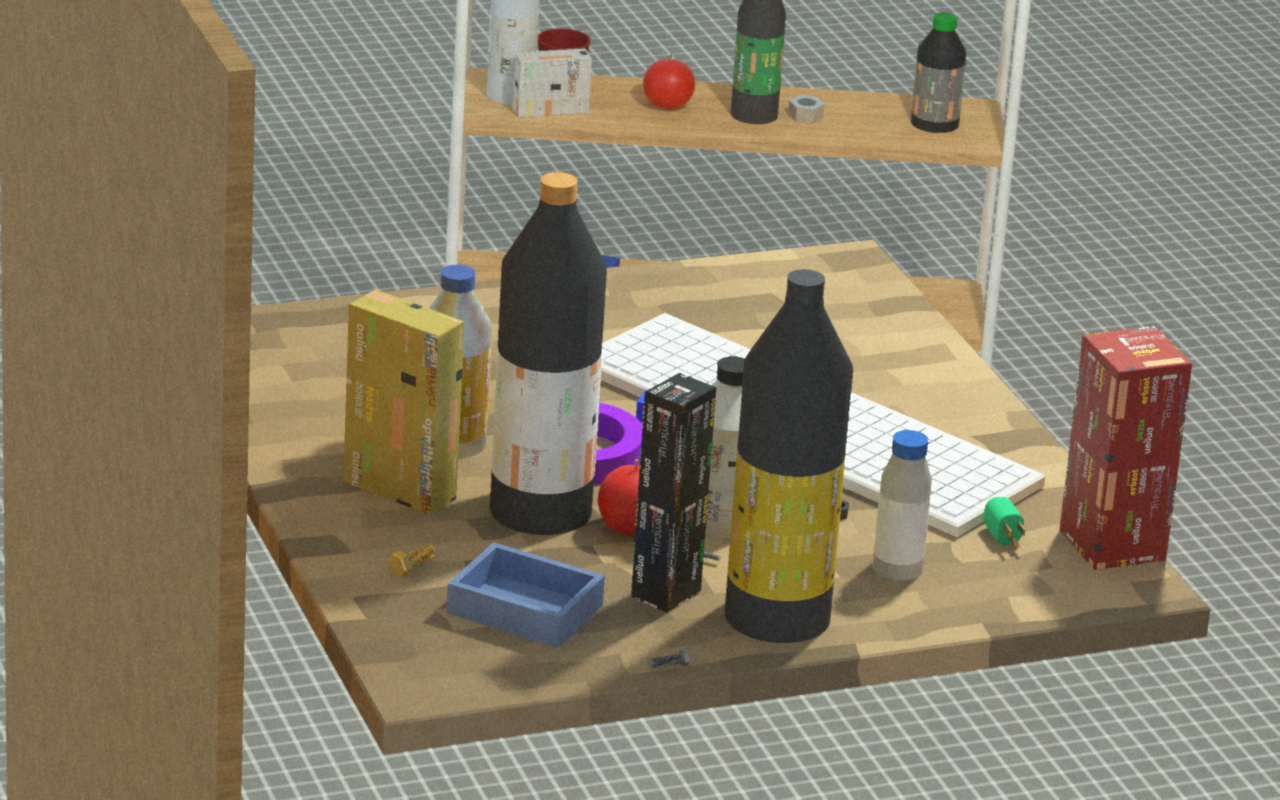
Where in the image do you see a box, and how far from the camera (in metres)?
[1125, 447], 3.627 metres

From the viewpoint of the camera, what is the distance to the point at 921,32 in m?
7.079

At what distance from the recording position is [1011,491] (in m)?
3.763

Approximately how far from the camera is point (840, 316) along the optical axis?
407.7cm

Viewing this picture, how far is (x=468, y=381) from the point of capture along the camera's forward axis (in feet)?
12.309

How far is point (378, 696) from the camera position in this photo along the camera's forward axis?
11.253ft

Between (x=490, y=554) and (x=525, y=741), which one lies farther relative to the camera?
(x=525, y=741)

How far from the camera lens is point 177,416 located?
334.1 centimetres

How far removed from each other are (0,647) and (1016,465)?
180.6cm

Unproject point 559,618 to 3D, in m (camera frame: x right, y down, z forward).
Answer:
(-0.065, 0.176, 3.500)

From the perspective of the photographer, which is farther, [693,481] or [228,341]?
[693,481]

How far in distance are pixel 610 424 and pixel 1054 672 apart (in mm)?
1605

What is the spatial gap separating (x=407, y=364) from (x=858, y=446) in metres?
0.429

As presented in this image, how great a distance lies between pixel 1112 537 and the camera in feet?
12.029

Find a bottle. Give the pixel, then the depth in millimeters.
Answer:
(789, 471), 3465 millimeters

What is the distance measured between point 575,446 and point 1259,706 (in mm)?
1839

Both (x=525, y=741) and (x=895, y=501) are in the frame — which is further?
(x=525, y=741)

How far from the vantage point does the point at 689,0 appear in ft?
23.429

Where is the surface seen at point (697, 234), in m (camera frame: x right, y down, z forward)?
(0.084, -0.242, 6.349)
